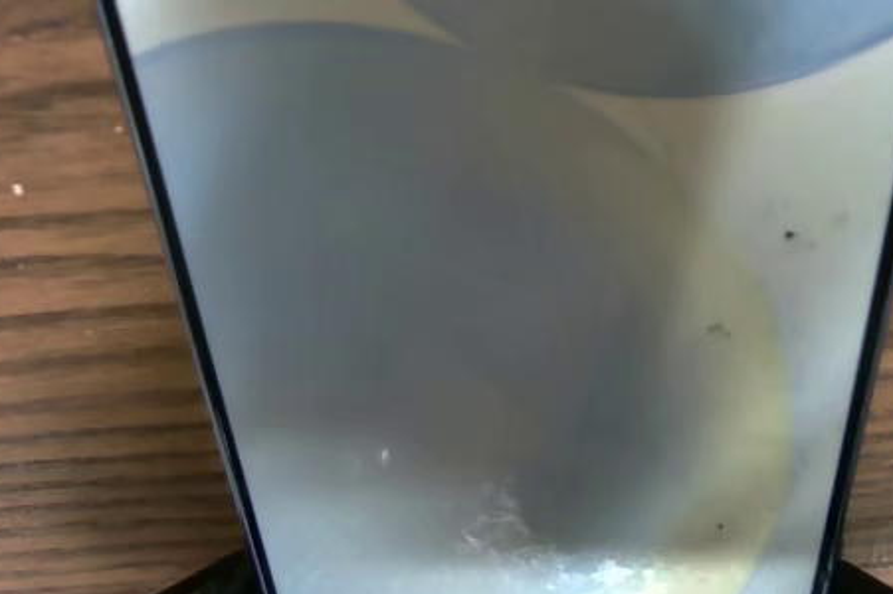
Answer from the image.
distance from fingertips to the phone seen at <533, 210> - 0.057 m
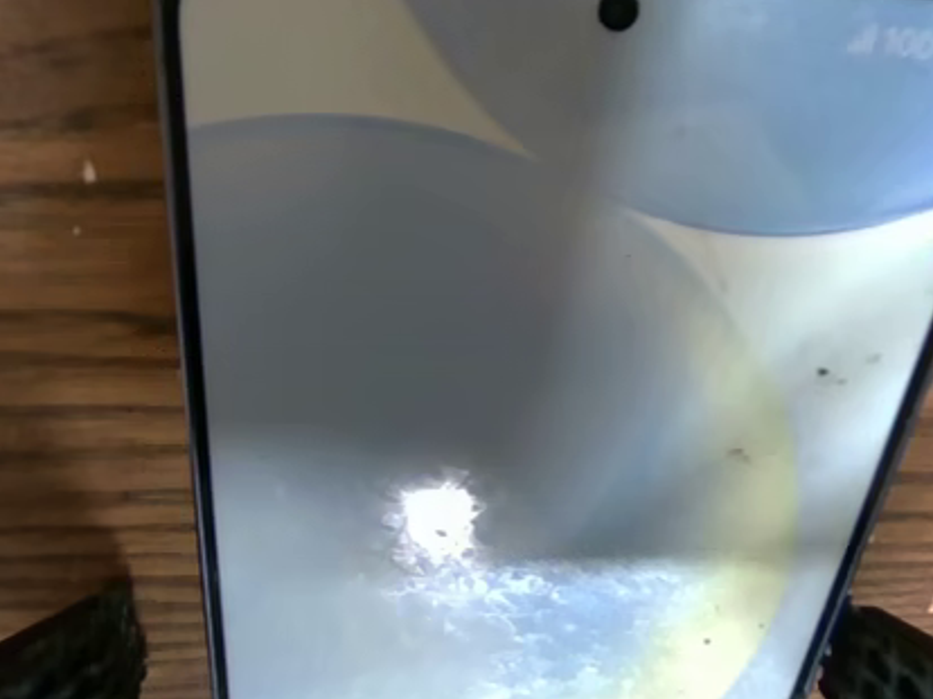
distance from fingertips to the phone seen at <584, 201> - 0.058 m
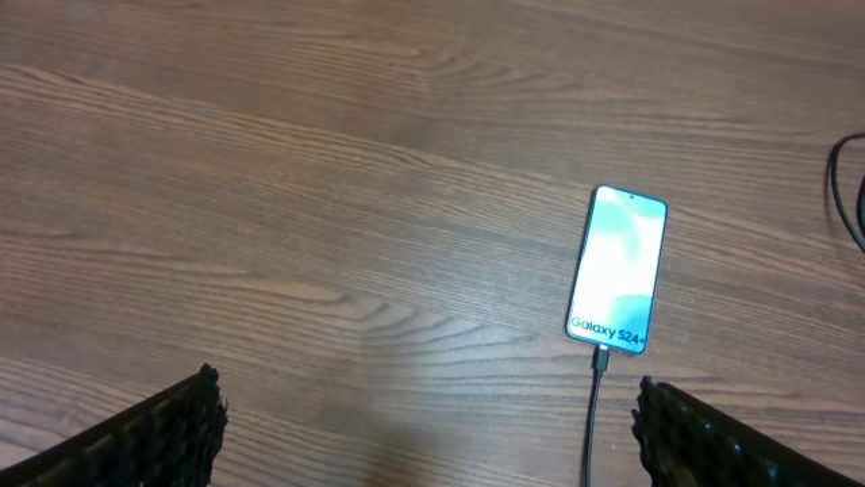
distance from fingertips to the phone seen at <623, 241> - 0.390 m
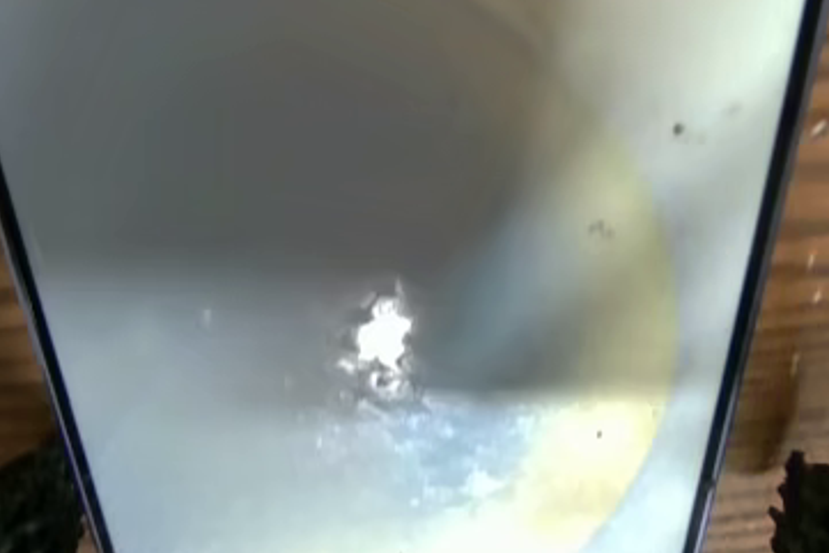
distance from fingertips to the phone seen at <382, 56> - 0.056 m
